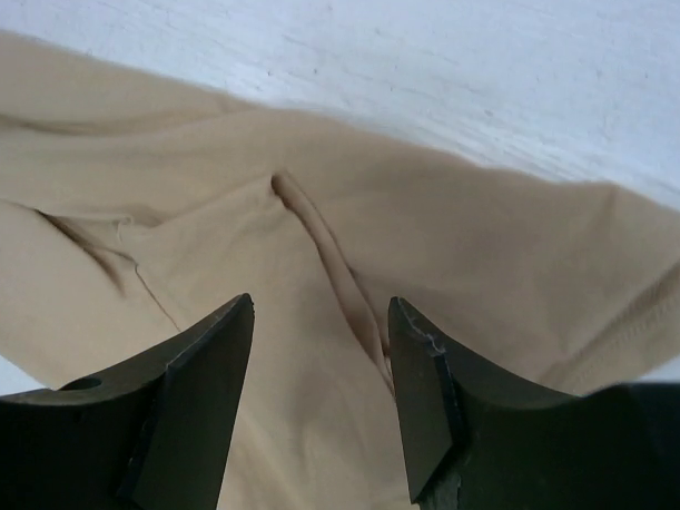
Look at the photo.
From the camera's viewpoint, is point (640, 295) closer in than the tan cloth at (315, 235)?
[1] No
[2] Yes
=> 2
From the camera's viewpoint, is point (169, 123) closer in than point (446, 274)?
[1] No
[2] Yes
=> 1
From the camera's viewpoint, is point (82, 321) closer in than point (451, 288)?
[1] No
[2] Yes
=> 1
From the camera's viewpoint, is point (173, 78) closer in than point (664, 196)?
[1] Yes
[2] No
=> 2
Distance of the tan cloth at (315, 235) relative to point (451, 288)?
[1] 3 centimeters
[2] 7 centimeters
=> 2
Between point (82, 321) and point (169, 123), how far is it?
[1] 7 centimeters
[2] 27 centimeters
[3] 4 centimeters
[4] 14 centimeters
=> 4
